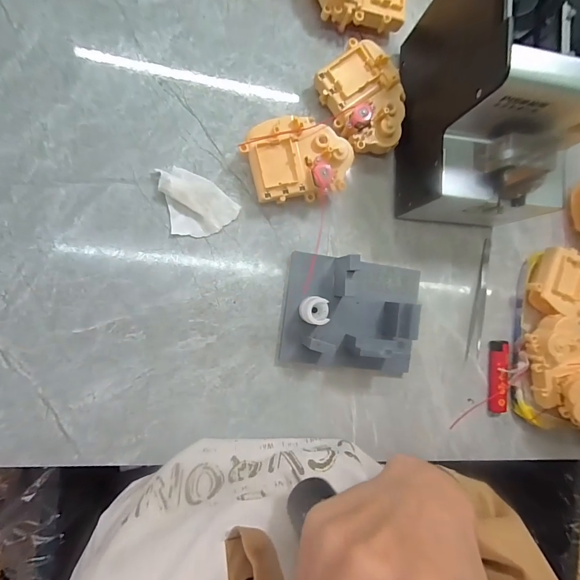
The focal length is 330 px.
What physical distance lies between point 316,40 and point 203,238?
239mm

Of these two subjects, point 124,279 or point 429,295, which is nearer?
point 124,279

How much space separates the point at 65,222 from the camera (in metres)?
0.289

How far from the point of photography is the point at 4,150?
0.925 feet

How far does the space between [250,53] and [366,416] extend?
1.275 feet

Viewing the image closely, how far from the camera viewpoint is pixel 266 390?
32.2 centimetres

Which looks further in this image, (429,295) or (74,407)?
(429,295)

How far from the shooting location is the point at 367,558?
120mm

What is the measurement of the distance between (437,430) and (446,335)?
0.105m

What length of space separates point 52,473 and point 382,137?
48.4 cm

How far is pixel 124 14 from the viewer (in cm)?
30.3

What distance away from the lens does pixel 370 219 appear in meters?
0.346

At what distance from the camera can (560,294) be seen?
1.116 ft

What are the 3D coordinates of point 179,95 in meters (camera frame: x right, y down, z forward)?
(-0.106, -0.186, 0.310)

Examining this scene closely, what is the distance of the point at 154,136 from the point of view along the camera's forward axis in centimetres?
30.6

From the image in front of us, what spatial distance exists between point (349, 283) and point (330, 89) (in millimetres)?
188

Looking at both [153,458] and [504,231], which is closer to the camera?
[153,458]

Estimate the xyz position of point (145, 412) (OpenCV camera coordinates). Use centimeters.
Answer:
(-13.3, 11.3, 30.0)

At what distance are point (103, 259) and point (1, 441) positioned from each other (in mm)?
177

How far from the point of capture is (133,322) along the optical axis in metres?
0.298

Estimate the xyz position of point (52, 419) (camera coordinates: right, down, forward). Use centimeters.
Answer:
(-20.7, 11.3, 28.4)
